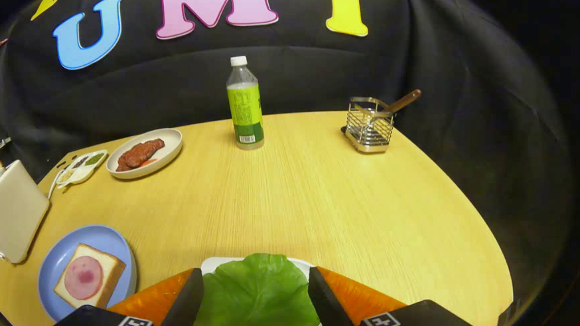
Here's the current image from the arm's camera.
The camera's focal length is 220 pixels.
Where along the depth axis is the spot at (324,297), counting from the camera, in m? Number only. 0.098
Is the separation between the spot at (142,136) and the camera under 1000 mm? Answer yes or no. yes
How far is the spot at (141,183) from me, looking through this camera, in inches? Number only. 14.4
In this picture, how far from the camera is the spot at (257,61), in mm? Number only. 593
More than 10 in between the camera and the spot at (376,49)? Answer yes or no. yes
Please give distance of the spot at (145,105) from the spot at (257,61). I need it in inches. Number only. 15.6
